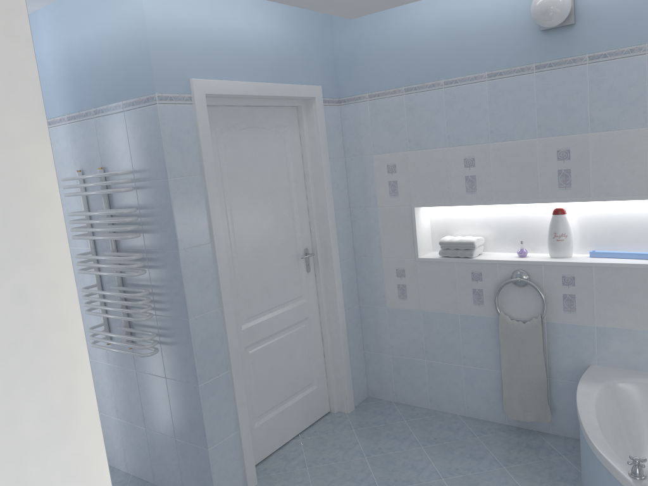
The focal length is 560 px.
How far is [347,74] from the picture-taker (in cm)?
356

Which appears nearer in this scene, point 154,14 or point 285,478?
point 154,14

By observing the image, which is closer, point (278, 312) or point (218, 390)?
point (218, 390)

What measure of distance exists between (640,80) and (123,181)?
2.45 meters

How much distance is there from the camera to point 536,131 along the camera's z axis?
2943mm

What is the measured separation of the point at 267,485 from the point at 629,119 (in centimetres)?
259

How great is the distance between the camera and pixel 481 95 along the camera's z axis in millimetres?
3077

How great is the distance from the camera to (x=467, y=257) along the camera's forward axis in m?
3.36

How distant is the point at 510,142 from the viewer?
303 centimetres

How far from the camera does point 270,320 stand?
328cm

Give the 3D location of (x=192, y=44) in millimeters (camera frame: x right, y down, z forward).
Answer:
(-625, -939, 2657)

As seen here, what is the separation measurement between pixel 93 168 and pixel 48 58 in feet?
2.11

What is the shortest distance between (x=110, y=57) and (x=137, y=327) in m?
1.34

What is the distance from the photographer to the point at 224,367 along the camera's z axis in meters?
2.84

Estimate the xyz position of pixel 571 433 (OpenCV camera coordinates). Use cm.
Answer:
(138, 107, 313)

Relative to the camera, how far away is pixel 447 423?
345cm

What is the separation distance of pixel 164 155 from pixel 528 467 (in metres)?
2.39

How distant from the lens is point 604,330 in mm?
2926

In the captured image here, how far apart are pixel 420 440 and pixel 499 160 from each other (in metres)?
1.67

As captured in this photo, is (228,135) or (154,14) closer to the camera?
(154,14)

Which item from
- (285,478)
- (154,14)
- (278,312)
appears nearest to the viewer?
(154,14)

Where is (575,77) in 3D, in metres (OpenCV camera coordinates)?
(1.25, -0.82, 2.78)

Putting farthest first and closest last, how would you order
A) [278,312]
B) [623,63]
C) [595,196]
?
[278,312], [595,196], [623,63]
